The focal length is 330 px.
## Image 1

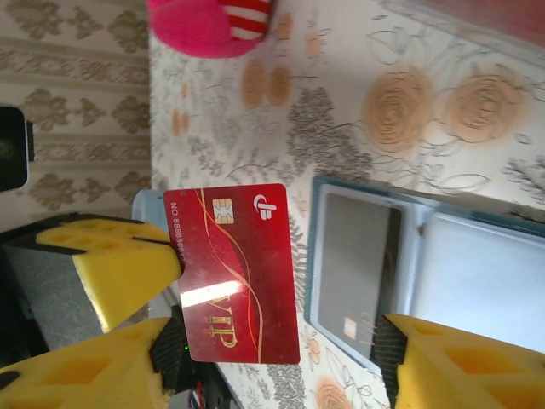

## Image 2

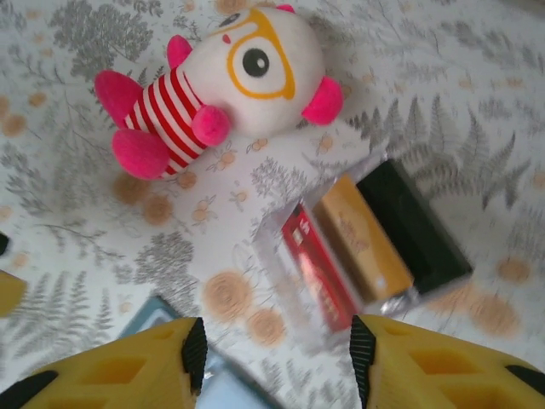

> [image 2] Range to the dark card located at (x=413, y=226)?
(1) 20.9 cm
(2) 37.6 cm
1
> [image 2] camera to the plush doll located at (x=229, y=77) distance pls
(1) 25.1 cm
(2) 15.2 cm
1
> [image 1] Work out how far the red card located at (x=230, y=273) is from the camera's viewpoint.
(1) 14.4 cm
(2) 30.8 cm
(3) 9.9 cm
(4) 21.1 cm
1
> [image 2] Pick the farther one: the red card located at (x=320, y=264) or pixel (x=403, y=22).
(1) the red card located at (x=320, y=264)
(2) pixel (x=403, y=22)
2
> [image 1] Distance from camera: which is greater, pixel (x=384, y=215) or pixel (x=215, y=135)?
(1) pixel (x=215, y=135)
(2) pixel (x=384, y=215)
1
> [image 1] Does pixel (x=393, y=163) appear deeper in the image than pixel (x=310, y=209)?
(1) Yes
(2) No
2
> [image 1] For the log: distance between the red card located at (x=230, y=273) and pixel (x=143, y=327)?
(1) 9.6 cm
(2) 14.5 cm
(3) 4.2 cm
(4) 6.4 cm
4
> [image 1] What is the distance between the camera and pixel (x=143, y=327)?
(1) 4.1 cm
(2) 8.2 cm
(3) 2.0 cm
2
